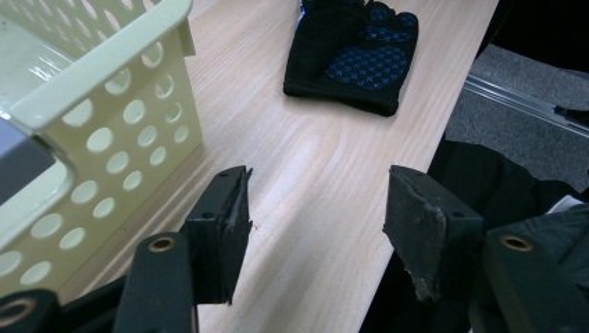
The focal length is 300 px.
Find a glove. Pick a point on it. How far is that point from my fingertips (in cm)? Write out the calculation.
Where the fingertips would meet: pixel (320, 186), depth ≈ 11.4 cm
Glove: pixel (352, 49), depth ≈ 20.3 cm
Forward = object depth - fingertip depth = 20.3 - 11.4 = 8.9 cm
Right of the fingertips ≈ 2.9 cm
Down from the fingertips ≈ -8.7 cm
Straight-line distance = √(forward² + right² + down²) = √(8.9² + 2.9² + (-8.7)²) = 12.8 cm
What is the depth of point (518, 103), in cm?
108.9
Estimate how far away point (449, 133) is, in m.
1.00
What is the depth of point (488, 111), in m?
1.06
